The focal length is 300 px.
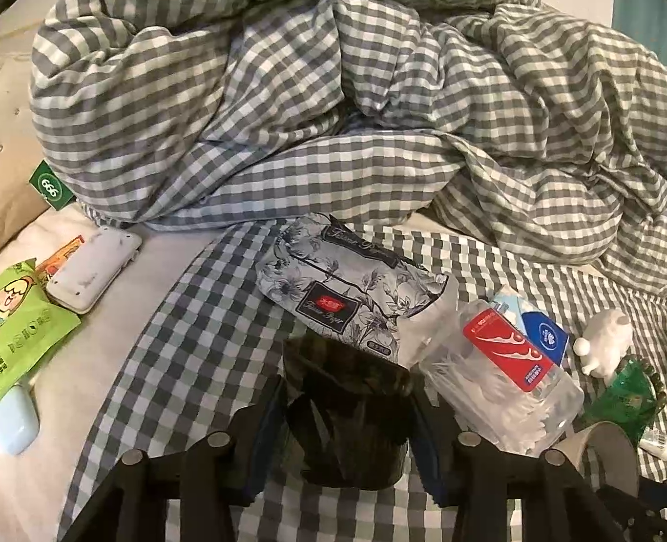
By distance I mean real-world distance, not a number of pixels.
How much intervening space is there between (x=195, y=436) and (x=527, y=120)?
372mm

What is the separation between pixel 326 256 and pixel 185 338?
111 millimetres

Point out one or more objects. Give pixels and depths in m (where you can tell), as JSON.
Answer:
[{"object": "floral tissue pack", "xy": [348, 284], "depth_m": 0.204}, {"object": "clear bottle", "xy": [509, 381]}]

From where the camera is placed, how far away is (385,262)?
0.648 feet

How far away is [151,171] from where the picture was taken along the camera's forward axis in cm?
20.6

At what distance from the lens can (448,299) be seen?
17.0 cm

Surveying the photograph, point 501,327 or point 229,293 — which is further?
point 229,293

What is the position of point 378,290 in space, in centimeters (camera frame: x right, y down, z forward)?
(3.0, 1.3, 19.6)

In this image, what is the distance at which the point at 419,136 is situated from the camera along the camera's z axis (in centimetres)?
25.8

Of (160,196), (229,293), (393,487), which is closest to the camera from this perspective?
(393,487)

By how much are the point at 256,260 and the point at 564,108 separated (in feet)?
1.05

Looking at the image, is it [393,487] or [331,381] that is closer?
[331,381]

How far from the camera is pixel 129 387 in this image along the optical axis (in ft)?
0.46

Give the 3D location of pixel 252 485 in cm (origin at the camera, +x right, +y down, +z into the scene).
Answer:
(-2.1, 5.1, 5.8)

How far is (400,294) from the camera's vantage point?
0.19 m

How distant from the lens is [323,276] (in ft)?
0.69

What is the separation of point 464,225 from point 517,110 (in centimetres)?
14.1

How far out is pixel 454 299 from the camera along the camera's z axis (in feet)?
0.56
